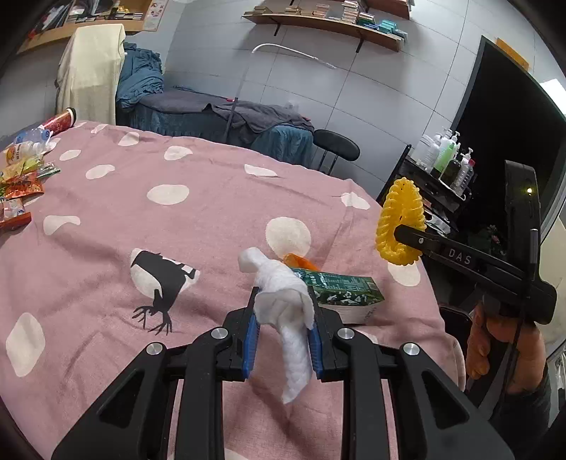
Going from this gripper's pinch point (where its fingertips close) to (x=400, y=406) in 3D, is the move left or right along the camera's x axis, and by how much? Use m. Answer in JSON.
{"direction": "right", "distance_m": 0.038}

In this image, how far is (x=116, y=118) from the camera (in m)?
1.134

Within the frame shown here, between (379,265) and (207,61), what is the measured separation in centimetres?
233.8

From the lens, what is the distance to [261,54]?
1.270 metres

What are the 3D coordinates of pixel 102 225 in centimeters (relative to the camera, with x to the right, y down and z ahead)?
(-23.5, -1.6, 20.8)

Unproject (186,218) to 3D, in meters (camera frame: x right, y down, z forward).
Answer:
(-0.128, -0.025, 0.263)

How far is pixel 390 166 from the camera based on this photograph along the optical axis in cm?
120.7

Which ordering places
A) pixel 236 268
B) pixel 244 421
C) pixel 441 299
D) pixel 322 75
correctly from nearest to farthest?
pixel 244 421, pixel 236 268, pixel 322 75, pixel 441 299

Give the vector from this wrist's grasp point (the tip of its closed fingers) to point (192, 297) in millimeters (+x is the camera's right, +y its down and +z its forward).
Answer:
(-74, 14, 30)

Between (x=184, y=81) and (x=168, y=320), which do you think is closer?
(x=168, y=320)

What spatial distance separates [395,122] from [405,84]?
27.7 centimetres

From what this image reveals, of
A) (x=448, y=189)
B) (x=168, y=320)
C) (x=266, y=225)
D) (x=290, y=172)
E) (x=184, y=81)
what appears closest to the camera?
(x=168, y=320)

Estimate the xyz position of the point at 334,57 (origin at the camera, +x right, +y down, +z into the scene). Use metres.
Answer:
(0.335, -1.211, 1.052)

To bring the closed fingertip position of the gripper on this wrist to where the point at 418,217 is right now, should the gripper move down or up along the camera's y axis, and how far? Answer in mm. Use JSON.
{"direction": "up", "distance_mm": 55}

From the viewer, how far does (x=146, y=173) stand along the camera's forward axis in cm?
33.4

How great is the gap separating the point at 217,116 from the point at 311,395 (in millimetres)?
1037

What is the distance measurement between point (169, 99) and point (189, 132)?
45.5 cm

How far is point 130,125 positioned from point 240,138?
1.189m

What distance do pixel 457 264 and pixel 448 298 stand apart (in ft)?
7.142

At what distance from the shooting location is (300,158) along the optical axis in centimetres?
122.0

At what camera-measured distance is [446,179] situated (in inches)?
29.04

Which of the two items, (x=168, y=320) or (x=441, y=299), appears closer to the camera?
(x=168, y=320)

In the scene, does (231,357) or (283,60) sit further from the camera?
(283,60)

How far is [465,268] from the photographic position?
10.7 cm

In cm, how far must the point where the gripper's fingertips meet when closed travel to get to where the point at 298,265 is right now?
13.6

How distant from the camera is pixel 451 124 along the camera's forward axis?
0.875m

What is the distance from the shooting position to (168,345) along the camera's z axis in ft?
0.438
